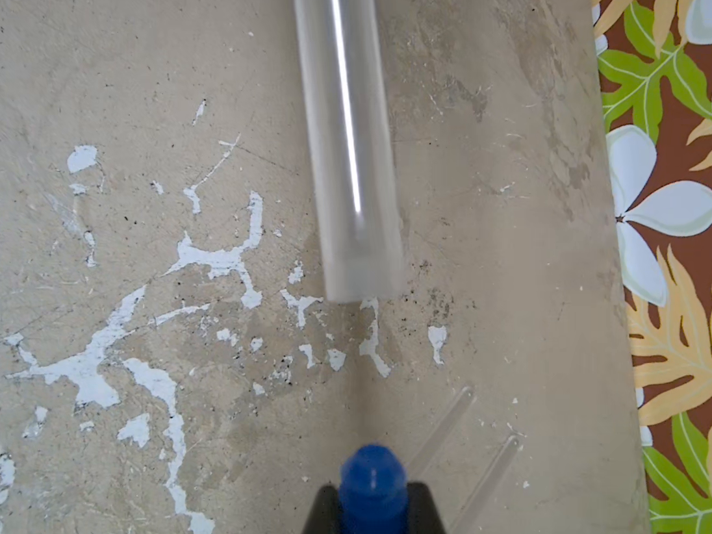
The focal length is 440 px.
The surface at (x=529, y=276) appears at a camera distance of 440 mm.
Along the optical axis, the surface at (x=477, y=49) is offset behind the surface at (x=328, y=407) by 134 mm.
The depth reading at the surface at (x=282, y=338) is 291 mm.
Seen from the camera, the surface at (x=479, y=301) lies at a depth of 396 mm.
